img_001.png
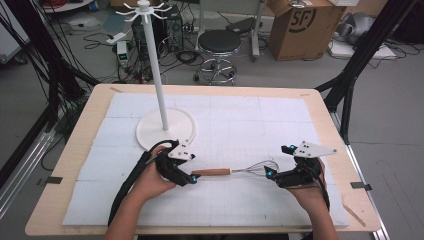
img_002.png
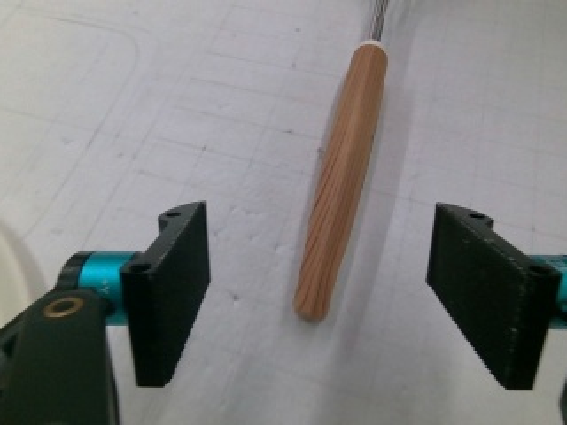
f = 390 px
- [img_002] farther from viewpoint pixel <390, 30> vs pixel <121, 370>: pixel <390, 30>
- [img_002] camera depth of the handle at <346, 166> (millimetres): 150
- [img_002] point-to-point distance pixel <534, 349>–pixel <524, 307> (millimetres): 9
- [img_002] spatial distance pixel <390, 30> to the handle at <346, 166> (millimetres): 105
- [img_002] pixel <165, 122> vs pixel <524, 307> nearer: pixel <524, 307>
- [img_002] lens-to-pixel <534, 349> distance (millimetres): 70
